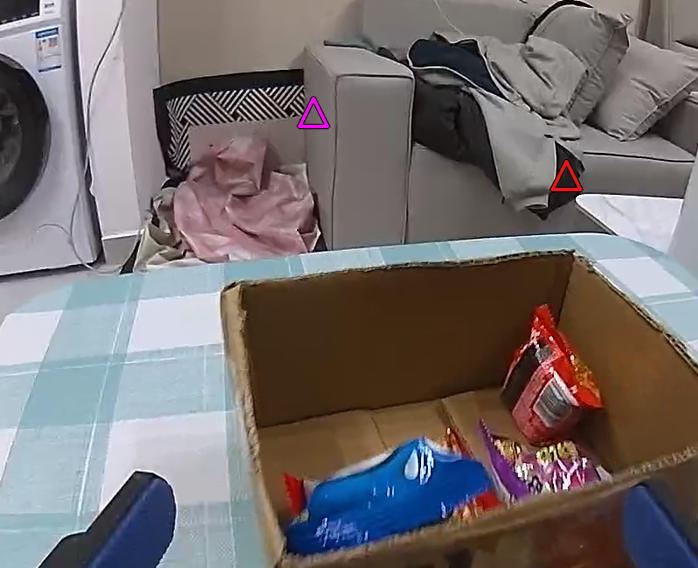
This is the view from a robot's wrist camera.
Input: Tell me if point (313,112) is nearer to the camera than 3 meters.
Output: yes
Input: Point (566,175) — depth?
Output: 1.29 meters
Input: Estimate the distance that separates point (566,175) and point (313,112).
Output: 0.74 meters
